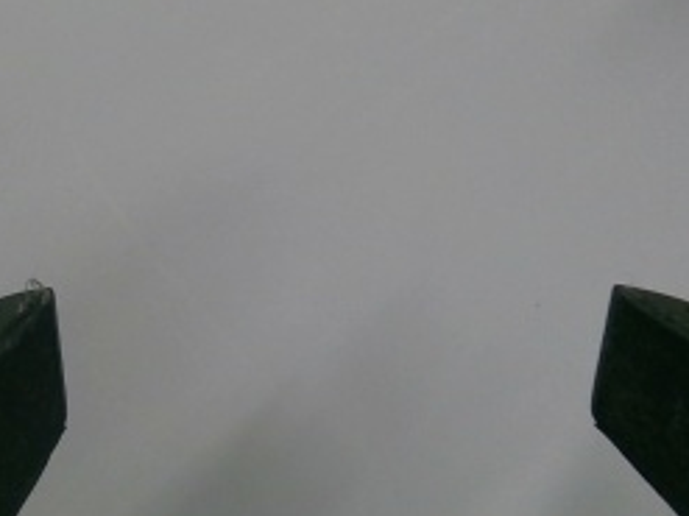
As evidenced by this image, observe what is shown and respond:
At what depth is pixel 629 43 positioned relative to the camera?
10.34 inches

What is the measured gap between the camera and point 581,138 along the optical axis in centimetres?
22.3

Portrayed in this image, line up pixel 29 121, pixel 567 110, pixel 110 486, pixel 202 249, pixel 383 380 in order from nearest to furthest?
pixel 110 486
pixel 383 380
pixel 202 249
pixel 29 121
pixel 567 110

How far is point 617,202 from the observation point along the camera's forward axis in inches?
8.08

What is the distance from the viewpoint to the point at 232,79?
231 mm

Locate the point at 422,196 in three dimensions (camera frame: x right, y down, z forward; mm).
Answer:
(24, -19, 200)

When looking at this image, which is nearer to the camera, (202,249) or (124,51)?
(202,249)

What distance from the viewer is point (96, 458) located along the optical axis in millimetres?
138

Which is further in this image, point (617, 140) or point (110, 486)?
point (617, 140)

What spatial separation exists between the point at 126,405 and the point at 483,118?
15.7 cm

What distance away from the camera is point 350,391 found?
156 millimetres

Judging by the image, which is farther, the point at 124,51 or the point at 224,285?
the point at 124,51

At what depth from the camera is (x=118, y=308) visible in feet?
0.54

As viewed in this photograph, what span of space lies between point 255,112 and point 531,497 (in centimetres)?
15.2

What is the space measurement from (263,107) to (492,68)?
0.298 feet

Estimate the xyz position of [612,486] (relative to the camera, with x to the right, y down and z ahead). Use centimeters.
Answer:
(6.1, 5.3, 14.7)

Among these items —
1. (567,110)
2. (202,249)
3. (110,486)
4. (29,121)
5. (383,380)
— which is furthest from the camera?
(567,110)

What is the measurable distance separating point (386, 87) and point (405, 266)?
84 millimetres

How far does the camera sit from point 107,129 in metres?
0.21

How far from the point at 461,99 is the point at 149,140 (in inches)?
4.53

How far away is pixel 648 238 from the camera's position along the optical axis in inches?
7.74

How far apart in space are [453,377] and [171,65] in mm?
161

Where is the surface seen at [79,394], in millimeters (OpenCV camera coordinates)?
(-68, 35, 147)
